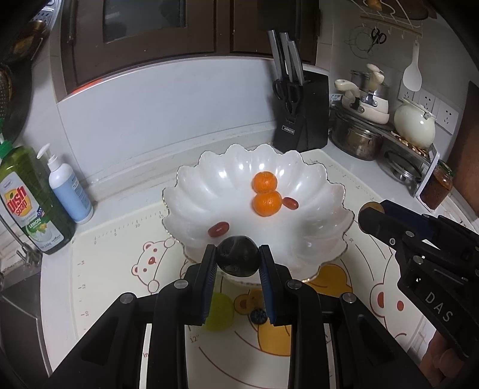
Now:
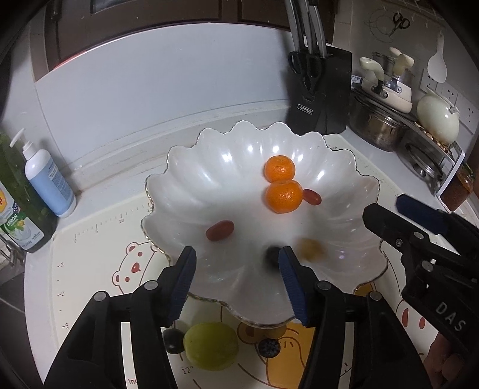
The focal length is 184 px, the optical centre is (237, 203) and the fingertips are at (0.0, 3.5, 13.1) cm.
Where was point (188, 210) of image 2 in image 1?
[195, 215]
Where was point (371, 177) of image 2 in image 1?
[338, 185]
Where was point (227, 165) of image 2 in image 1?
[223, 180]
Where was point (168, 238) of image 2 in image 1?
[181, 233]
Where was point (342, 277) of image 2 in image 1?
[309, 260]
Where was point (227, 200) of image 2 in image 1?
[224, 207]
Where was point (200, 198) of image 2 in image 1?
[203, 206]
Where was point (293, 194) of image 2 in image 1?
[273, 200]
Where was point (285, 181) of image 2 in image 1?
[268, 191]
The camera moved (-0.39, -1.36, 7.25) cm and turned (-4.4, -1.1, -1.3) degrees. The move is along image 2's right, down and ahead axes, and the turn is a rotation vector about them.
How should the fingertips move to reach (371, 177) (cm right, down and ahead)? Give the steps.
Match in image 1: (338, 185)
Lens distortion: too large to triangulate
Depth by eye ≈ 20.0 cm
Right of the camera ≈ 18.1 cm
Down from the camera ≈ -3.4 cm
Offset = (right, down, depth) − fingertips = (18.1, -3.4, 20.0) − (0.0, 3.5, 13.1) = (18.1, -6.9, 6.9) cm
Is that point where the fingertips would close? no
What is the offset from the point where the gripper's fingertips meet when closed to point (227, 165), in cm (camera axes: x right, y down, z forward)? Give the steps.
Match in image 1: (223, 180)
Lens distortion: small
Without the rotation = (223, 180) rotated by (4.4, 1.1, 1.3) degrees = (227, 165)
Parallax in x = 227 − 227 = 0 px, too small to triangulate
Depth by eye ≈ 27.7 cm
Right of the camera = (x − centre x) × depth / focal length = (227 − 237) × 27.7 / 184 = -1.5 cm
Down from the camera = (y − centre y) × depth / focal length = (165 − 203) × 27.7 / 184 = -5.7 cm
Offset = (right, down, depth) − fingertips = (-1.5, -5.7, 27.7) − (0.0, 3.5, 13.1) = (-1.5, -9.2, 14.6) cm
Is that point where the fingertips would close? no
